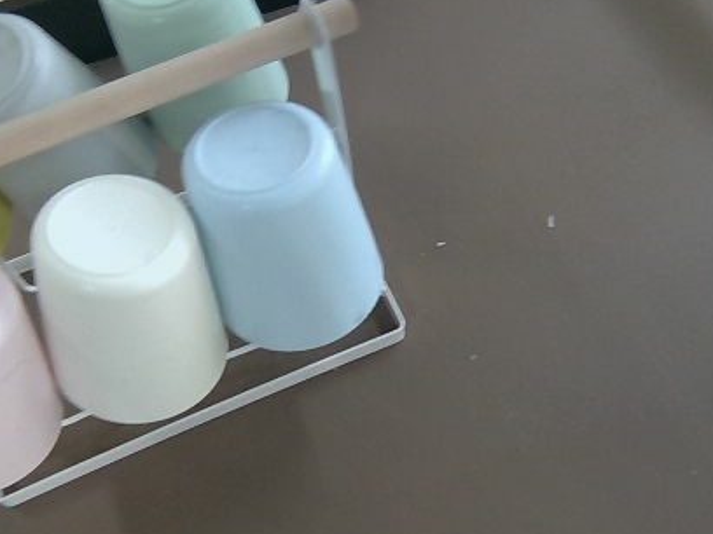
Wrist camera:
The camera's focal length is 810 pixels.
Q: How far does the surface at (13,313) lie from the point of view of this shot (centimetres)?
A: Around 28.6cm.
Q: Length of the straight line joining the surface at (614,250) and the surface at (514,447) (centimetres)?
A: Close to 12.5cm.
Q: If I'm looking through this camera, how far away is the surface at (514,447) (centimetres)?
A: Roughly 40.2cm.
Q: Going by depth from the camera, is the surface at (339,397) the nearer one relative to the surface at (308,44)?
A: no
